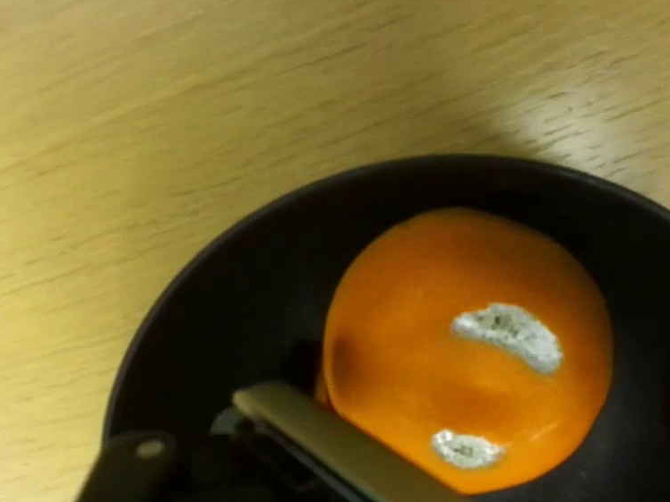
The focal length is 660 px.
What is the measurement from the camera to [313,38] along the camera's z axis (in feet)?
0.639

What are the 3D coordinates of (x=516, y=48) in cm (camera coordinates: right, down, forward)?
(5.2, -5.8, 18.9)

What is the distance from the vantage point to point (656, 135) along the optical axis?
19.1cm

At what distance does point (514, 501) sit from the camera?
0.219m

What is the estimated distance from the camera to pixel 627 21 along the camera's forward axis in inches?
7.22

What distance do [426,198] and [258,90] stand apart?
0.062m

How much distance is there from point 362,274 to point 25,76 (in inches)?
4.91

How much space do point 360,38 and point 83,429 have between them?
0.551 ft

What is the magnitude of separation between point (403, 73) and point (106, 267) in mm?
115

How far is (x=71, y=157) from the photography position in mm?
213

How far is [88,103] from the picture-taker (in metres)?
0.208

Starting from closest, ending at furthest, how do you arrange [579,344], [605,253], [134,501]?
[134,501] → [579,344] → [605,253]

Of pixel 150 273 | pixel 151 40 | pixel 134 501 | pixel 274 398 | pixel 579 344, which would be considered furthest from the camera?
pixel 150 273

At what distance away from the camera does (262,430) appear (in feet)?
0.367

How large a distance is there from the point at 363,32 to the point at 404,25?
0.040ft

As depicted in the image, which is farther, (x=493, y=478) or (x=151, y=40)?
(x=151, y=40)

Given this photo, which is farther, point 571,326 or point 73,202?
point 73,202

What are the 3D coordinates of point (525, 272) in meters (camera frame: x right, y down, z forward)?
(0.045, 0.005, 0.153)

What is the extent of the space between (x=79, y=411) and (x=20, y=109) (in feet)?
0.347

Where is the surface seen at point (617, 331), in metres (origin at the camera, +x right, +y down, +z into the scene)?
(0.085, 0.024, 0.191)

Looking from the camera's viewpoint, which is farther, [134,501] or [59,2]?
[59,2]

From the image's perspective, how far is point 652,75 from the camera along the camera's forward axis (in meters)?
0.186

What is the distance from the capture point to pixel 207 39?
0.651 ft
